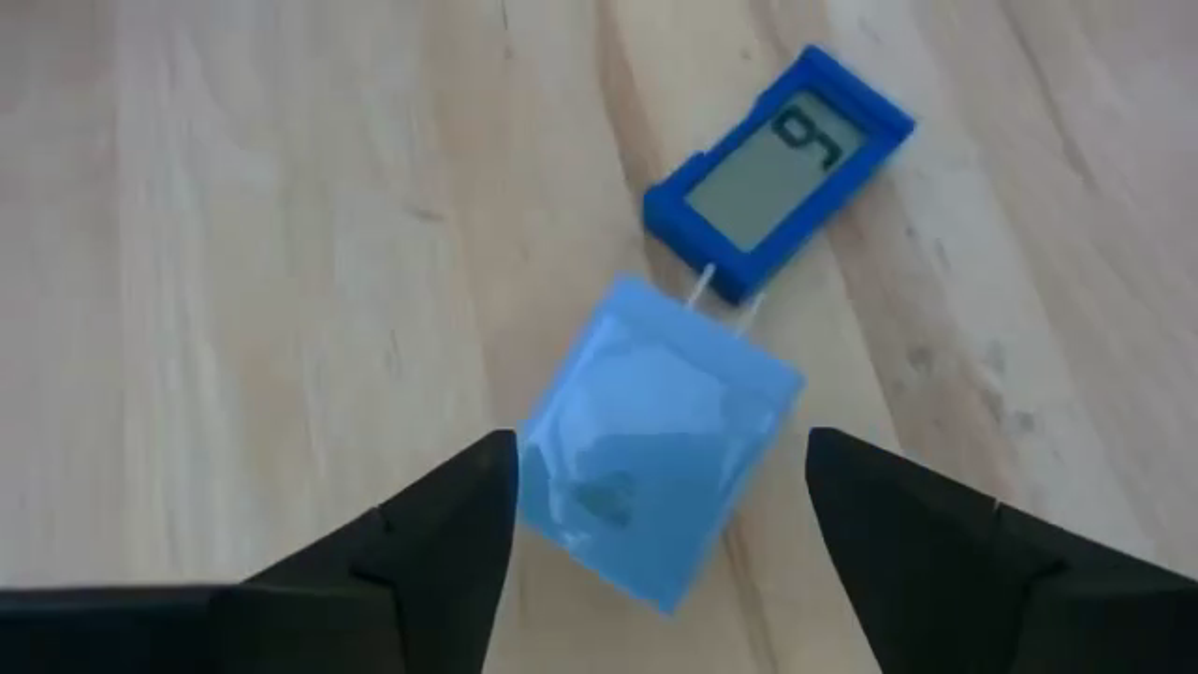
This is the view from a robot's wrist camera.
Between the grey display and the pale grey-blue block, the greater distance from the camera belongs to the grey display.
